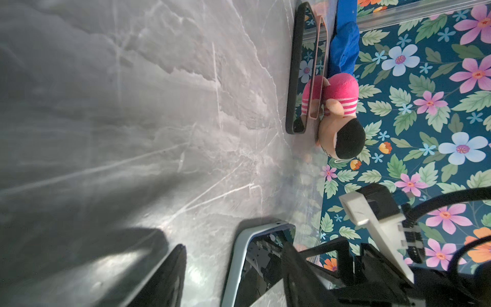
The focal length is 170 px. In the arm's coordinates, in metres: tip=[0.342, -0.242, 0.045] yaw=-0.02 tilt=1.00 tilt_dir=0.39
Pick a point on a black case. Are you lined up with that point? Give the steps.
Black case: at (296, 69)
Going straight down, the gripper lands at: (193, 234)
Offset right in the picture ≈ 0.157 m
Offset up in the picture ≈ 0.137 m
Picture right, in the arm's axes = (cos(yaw), sin(yaw)) = (cos(-0.02), sin(-0.02)) = (1.000, -0.020)
Picture up, in the arm's axes = (-sin(yaw), cos(yaw)) = (0.020, 1.000)
Move = offset right · picture right + offset up · picture up = 0.157 · (1.000, -0.020) + 0.137 · (0.020, 1.000) = (0.160, 0.134) m
Target = tip + move = (0.342, -0.242) + (0.160, 0.134) = (0.502, -0.108) m
Length of the move = √(0.160² + 0.134²) = 0.209 m
Lined up (within 0.02 m)? 0.209 ≥ 0.02, so no
